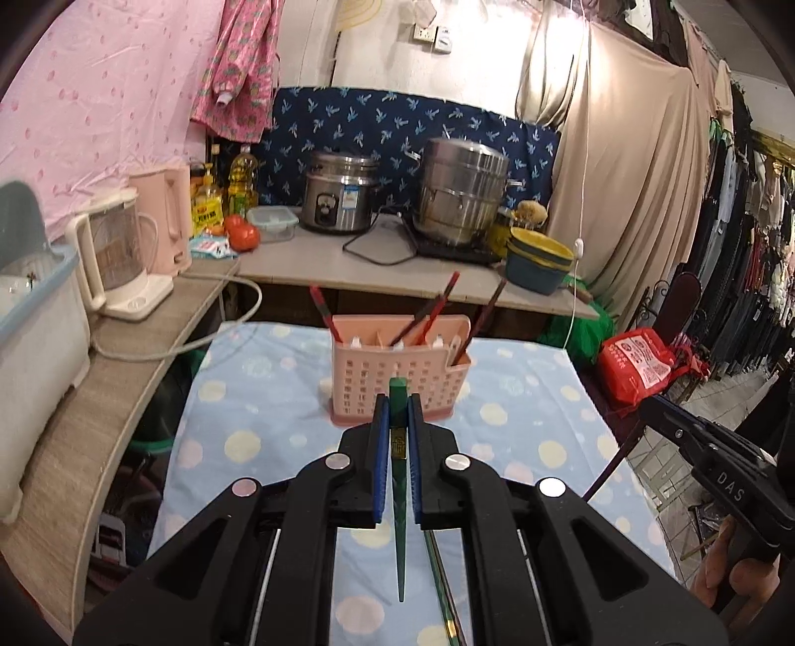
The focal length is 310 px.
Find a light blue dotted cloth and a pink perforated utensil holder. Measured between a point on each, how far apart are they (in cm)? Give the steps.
Light blue dotted cloth: at (255, 416), depth ~ 39.3 cm
Pink perforated utensil holder: at (362, 371), depth ~ 36.0 cm
Difference in the image plane ~ 18.1 cm
Depth difference = 39.3 - 36.0 = 3.3 cm
Total distance = sqrt(difference in the image plane**2 + depth difference**2) = sqrt(18.1**2 + 3.3**2) = 18.4 cm
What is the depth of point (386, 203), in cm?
122.0
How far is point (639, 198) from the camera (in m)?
0.95
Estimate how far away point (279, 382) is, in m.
0.46
